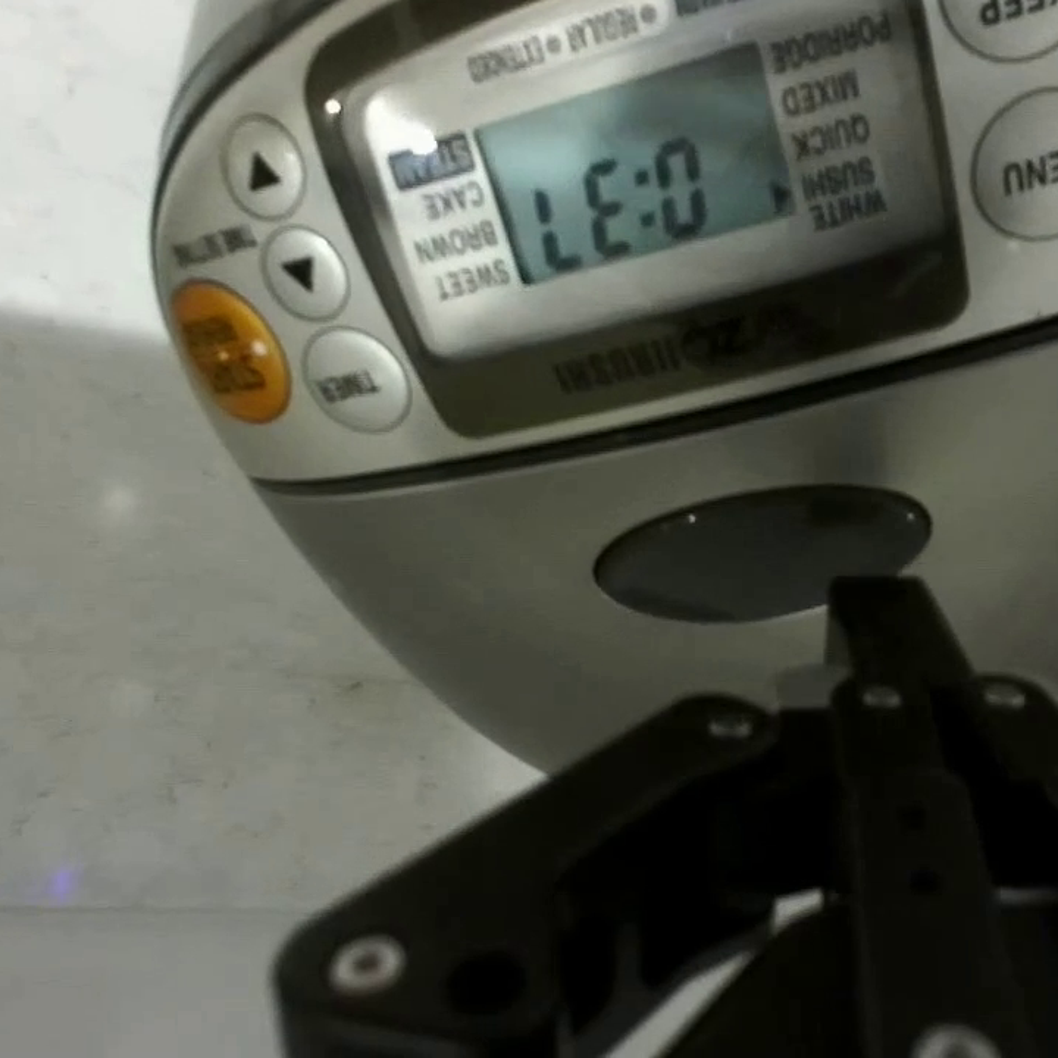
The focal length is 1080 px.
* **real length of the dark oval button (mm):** 60
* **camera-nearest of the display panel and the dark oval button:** display panel
